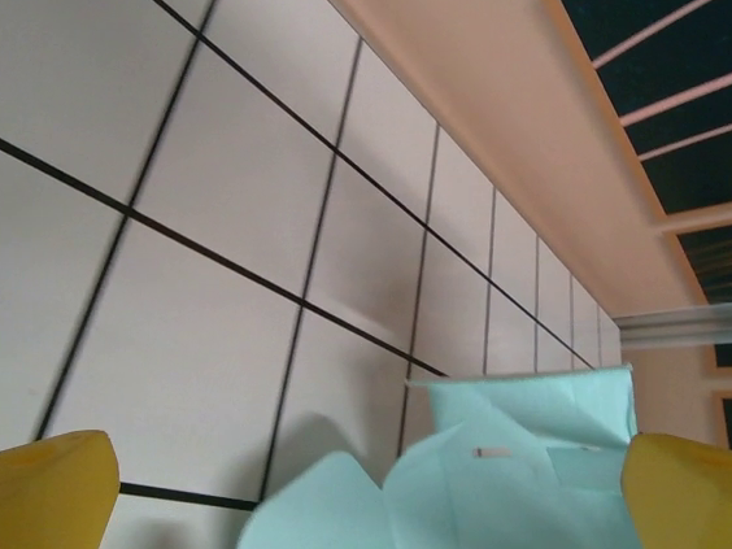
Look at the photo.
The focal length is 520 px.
In this image, the depth of point (399, 70) is roughly 38.8 centimetres.
From the camera's viewpoint, the farther of point (213, 480) and point (426, 497) is point (426, 497).
Measured in 3D, the distance from point (1, 443) to point (213, 480) is 8.2 centimetres.
From the lens, point (521, 537) is about 24.7 centimetres away.
The photo places point (727, 378) at a depth of 69.9 centimetres.
The distance of point (22, 161) from point (426, 497) is about 23.7 centimetres.
From where the picture was taken, point (22, 161) is about 17.8 centimetres away.
